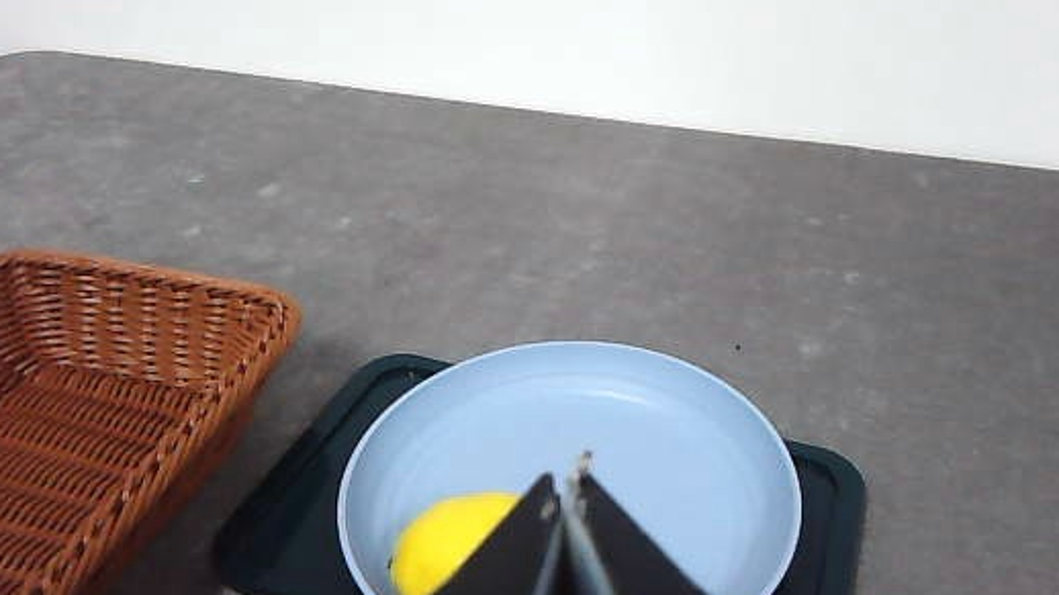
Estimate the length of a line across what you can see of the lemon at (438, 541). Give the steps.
True size ≈ 5.0 cm
Opposite edges: (394, 586), (487, 494)
Apparent size = √((487 - 394)² + (586 - 494)²) = 131 px
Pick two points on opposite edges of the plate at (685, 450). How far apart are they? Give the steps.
True size ≈ 19.7 cm
Opposite edges: (342, 482), (796, 479)
Apparent size = √((796 - 342)² + (482 - 479)²) = 454 px
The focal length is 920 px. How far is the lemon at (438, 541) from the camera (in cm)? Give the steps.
Distance = focal length · true size / apparent size = 920 · 5.0 / 131 = 35.1 cm
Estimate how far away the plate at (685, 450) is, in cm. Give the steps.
Distance = focal length · true size / apparent size = 920 · 19.7 / 454 = 39.9 cm
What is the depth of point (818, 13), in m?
0.700
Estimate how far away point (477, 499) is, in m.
0.358
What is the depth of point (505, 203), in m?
0.677
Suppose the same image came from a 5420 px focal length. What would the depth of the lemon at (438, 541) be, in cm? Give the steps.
Distance = focal length · true size / apparent size = 5420 · 5.0 / 131 = 206.9 cm
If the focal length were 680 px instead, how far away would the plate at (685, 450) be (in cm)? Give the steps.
Distance = focal length · true size / apparent size = 680 · 19.7 / 454 = 29.5 cm
